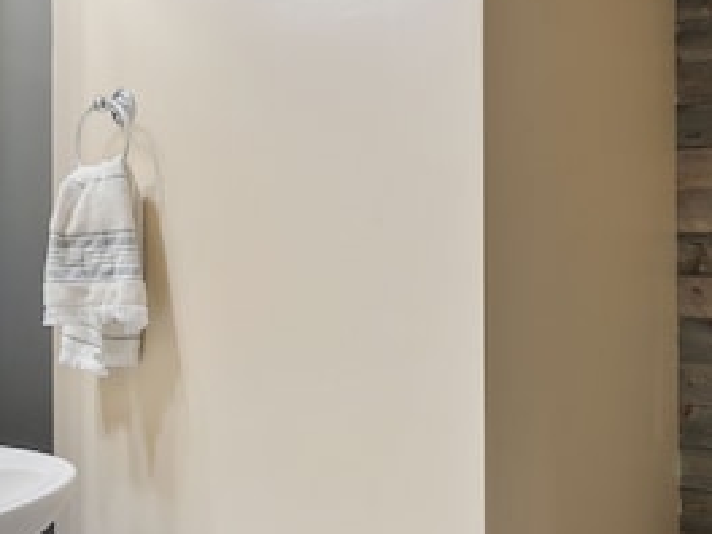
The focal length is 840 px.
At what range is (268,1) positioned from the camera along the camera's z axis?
1431 mm

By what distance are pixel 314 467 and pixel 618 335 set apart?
0.60m

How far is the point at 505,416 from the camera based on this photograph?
1220 mm

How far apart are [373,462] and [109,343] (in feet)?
1.96

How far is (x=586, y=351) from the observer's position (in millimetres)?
1421

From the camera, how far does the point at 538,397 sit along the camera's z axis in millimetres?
1301

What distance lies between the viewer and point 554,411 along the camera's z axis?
1.34 meters

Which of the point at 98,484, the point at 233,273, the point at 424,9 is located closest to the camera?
the point at 424,9

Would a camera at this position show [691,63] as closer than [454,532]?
No

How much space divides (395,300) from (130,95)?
753mm

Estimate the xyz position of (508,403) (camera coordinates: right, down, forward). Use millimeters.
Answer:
(226, 198, 1226)

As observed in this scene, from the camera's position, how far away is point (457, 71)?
1180mm

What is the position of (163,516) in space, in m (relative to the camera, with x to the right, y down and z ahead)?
(-0.36, 0.47, 1.65)

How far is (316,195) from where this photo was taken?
1363 mm

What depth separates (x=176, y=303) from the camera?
161 centimetres

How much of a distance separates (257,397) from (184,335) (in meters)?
0.21

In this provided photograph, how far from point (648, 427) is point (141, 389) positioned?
993 millimetres

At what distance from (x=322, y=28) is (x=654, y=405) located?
973mm

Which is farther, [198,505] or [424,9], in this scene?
[198,505]

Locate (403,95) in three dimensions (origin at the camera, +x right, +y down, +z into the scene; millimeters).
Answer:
(73, -256, 1245)

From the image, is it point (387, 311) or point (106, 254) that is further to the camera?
point (106, 254)

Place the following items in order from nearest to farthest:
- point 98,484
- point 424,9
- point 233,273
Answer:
1. point 424,9
2. point 233,273
3. point 98,484

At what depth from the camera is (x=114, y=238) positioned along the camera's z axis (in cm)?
158
